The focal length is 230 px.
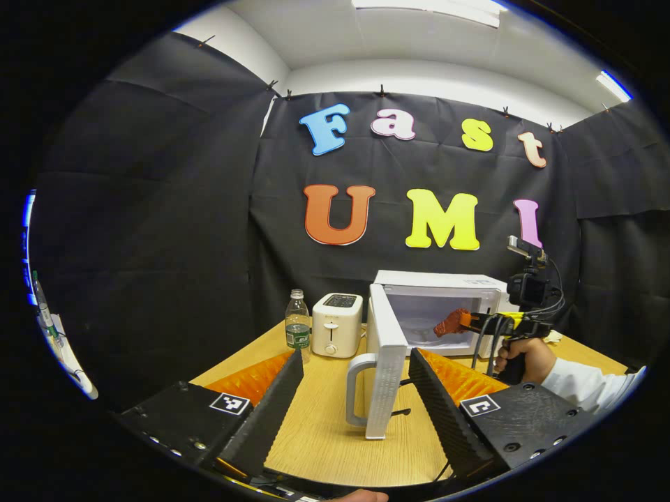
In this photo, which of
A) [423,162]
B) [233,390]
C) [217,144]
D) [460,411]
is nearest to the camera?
[460,411]

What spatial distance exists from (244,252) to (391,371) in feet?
2.722

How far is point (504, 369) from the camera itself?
201 millimetres

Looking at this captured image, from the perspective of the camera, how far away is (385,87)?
92.3cm

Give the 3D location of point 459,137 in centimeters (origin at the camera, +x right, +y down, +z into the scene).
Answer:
(60.5, -66.4, 86.0)

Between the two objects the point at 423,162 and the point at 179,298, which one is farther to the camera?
the point at 423,162

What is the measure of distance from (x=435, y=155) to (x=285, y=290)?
39.31 inches

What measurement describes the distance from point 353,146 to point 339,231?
0.473 metres

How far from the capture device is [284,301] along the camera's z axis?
3.148ft

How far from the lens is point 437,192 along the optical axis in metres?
0.888

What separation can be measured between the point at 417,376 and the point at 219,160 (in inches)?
38.59

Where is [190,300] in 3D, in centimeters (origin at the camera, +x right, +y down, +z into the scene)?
(-55.0, 20.1, 69.1)

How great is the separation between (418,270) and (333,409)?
0.724 metres

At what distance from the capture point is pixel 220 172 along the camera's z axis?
770 millimetres

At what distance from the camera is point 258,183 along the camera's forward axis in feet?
3.049

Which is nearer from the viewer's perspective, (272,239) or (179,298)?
(179,298)

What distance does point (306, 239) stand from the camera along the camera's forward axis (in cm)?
94.2

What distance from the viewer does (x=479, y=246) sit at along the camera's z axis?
0.847 meters

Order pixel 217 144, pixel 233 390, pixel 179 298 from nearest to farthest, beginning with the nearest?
pixel 233 390
pixel 179 298
pixel 217 144

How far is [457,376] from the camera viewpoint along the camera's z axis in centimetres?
9.0

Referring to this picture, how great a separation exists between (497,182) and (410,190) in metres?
0.467

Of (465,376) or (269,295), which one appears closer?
(465,376)

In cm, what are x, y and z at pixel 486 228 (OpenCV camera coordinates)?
(68.2, -12.3, 83.7)
